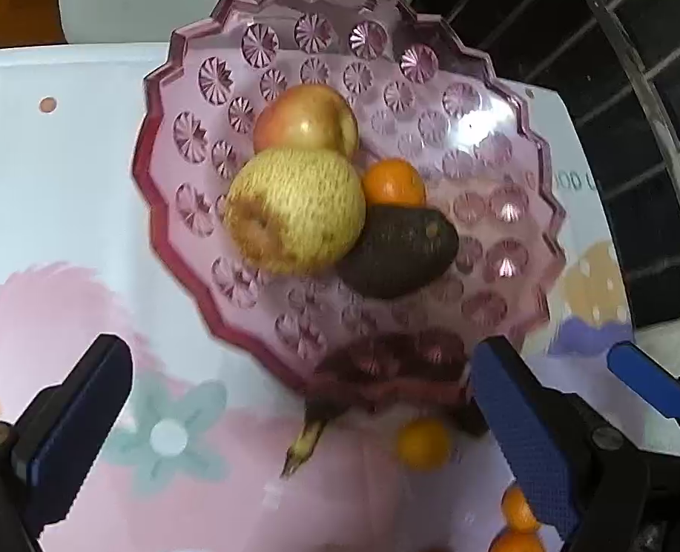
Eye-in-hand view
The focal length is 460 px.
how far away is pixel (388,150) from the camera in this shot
0.325 meters.

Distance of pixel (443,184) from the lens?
0.326 meters.

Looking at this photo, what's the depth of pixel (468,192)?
0.320 meters.

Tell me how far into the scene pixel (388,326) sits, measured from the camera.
0.263 meters.

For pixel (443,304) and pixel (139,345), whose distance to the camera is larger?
Pixel (443,304).

